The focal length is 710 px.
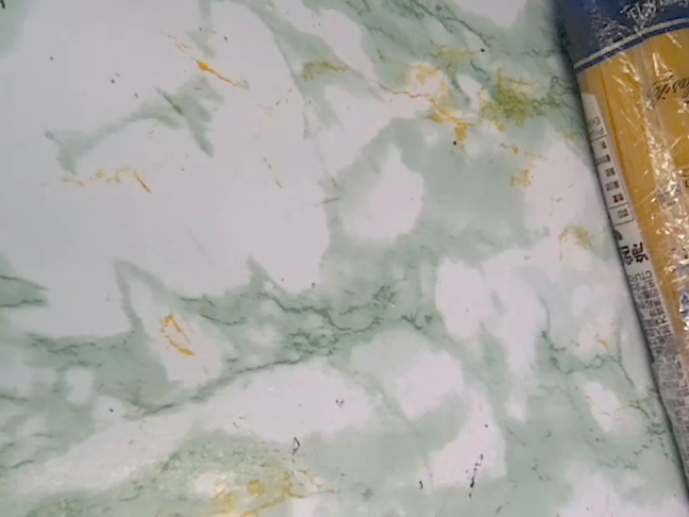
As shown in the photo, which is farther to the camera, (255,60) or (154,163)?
(255,60)

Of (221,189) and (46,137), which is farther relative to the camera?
(221,189)

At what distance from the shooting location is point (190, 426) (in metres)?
0.183

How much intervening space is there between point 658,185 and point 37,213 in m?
0.240

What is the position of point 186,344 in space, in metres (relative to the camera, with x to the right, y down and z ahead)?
(-0.042, 0.021, 0.187)

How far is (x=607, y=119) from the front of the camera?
0.307m

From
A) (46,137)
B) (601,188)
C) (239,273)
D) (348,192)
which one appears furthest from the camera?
(601,188)

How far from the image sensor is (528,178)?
289 millimetres

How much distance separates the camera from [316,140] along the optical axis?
0.227 m

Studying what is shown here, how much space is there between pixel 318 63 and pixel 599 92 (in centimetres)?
13.1

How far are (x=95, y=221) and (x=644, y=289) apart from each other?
230 mm

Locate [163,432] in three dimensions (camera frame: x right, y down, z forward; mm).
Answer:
(-47, 42, 177)

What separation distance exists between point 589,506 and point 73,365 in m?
0.205

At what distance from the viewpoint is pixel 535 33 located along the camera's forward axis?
30.8 centimetres

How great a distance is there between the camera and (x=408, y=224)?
245 millimetres

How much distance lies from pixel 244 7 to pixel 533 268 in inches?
5.44

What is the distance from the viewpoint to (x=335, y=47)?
0.240 metres

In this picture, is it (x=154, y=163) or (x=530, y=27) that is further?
(x=530, y=27)

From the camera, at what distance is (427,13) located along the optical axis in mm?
271

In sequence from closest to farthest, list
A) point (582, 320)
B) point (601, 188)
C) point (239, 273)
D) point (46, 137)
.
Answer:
point (46, 137) < point (239, 273) < point (582, 320) < point (601, 188)

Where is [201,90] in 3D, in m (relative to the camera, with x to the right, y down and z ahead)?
(-0.041, -0.043, 0.206)

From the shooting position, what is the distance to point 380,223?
0.237 metres

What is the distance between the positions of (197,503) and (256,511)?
0.018m
